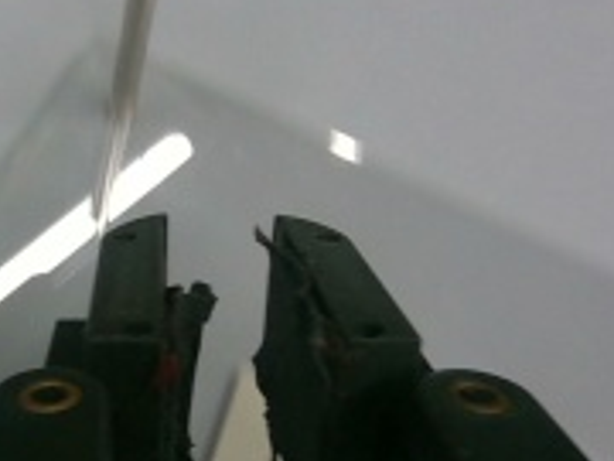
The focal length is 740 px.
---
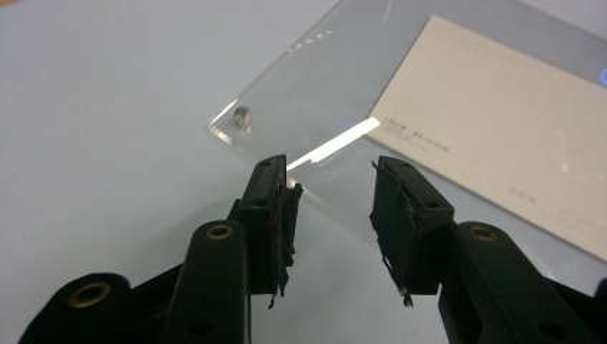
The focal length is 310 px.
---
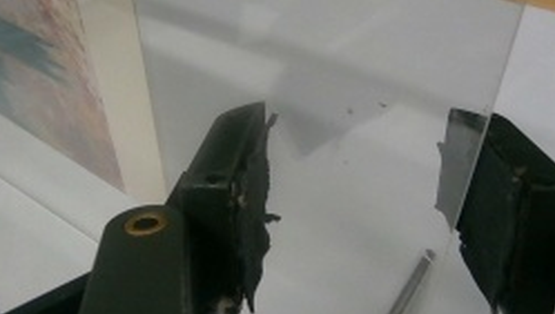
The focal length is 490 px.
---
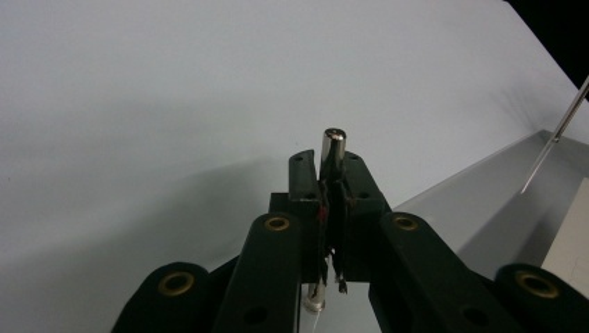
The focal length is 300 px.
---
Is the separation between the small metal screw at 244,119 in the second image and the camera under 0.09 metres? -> No.
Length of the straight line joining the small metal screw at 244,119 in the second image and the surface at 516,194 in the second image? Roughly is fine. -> 0.17 metres.
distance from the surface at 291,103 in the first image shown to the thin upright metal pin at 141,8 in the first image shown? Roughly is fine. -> 0.05 metres.
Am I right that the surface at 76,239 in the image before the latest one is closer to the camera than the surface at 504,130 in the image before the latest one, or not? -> No.
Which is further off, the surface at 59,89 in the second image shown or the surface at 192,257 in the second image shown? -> The surface at 59,89 in the second image shown.
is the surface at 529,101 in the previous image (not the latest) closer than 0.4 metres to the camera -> Yes.
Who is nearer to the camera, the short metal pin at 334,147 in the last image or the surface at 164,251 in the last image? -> The short metal pin at 334,147 in the last image.
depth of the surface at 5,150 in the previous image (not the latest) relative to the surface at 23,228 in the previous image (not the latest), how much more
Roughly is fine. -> 0.04 metres.
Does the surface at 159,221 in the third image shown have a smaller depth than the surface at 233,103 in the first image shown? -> Yes.
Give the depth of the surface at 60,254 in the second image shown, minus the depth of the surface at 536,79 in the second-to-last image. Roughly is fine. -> -0.11 metres.
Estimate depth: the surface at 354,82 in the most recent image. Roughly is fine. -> 0.20 metres.
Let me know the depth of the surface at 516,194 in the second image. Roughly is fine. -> 0.18 metres.
